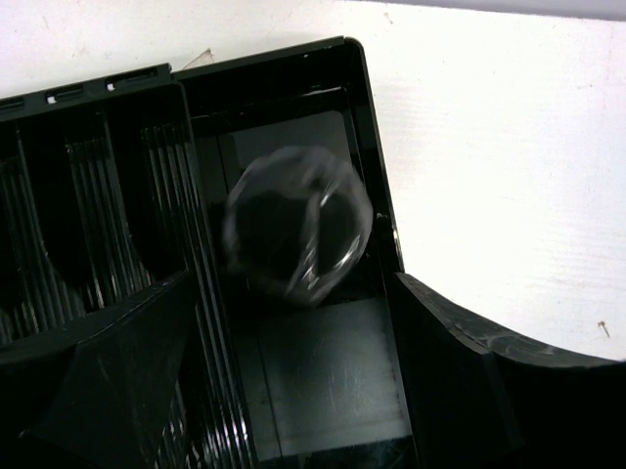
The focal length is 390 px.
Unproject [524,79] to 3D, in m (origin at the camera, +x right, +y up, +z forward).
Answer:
(0.120, 0.087, 0.207)

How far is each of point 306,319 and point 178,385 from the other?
0.079m

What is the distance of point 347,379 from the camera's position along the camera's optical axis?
21.2 cm

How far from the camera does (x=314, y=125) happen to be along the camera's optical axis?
0.208 meters

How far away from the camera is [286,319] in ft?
0.697

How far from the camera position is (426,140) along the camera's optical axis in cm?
21.0

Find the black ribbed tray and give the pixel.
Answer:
(117, 195)

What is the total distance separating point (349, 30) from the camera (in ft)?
0.687

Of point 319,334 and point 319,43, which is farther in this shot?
point 319,334

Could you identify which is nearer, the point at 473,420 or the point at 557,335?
the point at 473,420

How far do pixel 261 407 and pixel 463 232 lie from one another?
0.148 meters

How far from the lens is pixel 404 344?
13.3cm

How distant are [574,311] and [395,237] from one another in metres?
0.125

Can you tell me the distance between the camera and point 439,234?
8.33 inches

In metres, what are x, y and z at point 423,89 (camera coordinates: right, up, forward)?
(0.064, 0.082, 0.209)

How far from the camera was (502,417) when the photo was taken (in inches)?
2.57

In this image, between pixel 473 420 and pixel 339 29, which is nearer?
pixel 473 420

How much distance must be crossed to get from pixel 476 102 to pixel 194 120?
0.507 ft
